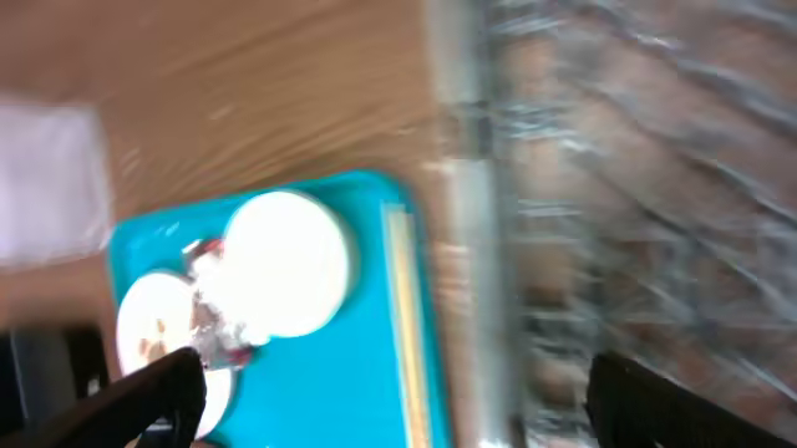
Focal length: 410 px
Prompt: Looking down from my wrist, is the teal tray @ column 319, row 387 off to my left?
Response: yes

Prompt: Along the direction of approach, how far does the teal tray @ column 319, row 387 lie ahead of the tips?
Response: 21.4 cm

